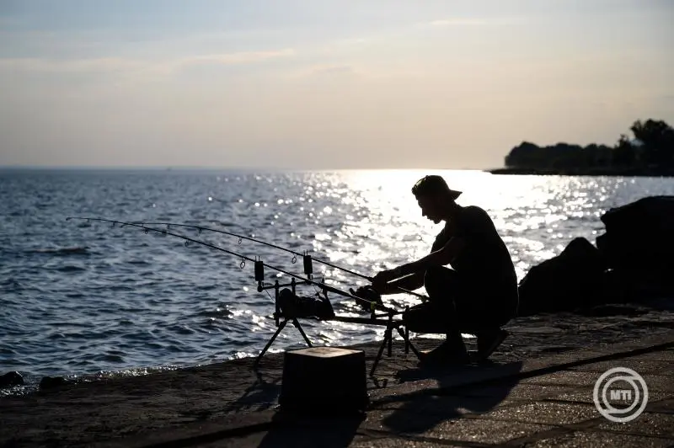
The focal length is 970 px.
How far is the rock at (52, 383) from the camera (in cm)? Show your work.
Edges: (39, 383), (69, 381)
Physical size ≈ 25.0 cm
Size in the image = √((69 - 39)² + (383 - 381)²) = 30 px
Distance from the camera = focal length × physical size / size in the image = 970 × 25.0 / 30 = 808.3 cm
